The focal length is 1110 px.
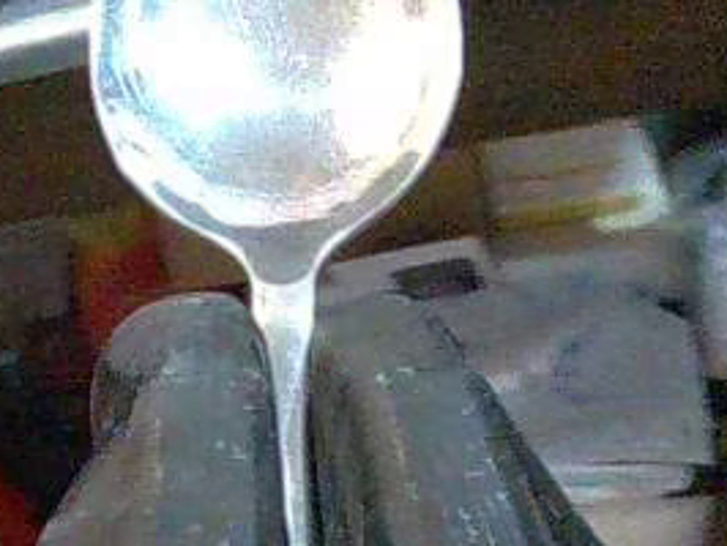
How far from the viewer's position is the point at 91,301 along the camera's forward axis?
1.13 m

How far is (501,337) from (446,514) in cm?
88.7

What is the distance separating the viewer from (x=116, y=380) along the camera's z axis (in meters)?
0.11

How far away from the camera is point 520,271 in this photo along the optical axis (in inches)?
39.72

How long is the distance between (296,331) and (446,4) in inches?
1.52

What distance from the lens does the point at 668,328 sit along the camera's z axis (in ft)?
3.11

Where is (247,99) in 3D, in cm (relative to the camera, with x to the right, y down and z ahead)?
(-1.2, -1.8, 11.5)

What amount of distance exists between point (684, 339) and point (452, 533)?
2.983 ft

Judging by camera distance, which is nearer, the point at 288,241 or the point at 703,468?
the point at 288,241

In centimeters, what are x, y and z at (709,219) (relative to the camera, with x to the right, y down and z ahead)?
(29.2, -4.5, 101.4)

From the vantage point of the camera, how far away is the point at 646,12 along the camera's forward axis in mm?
433

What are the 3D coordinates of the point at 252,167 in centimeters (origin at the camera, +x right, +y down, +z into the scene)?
(-1.1, -1.1, 11.3)

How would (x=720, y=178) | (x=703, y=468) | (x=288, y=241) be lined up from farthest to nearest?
(x=720, y=178), (x=703, y=468), (x=288, y=241)

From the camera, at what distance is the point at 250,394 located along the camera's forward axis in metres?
0.09

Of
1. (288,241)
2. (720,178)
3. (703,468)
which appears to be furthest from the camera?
(720,178)

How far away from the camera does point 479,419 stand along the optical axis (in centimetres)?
7.7

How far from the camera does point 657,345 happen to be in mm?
933

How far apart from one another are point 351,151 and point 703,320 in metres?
0.90

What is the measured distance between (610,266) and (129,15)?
2.978 ft

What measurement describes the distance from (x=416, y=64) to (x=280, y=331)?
0.03 metres

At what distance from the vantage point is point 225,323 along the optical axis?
0.10m

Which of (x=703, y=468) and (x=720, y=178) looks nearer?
(x=703, y=468)
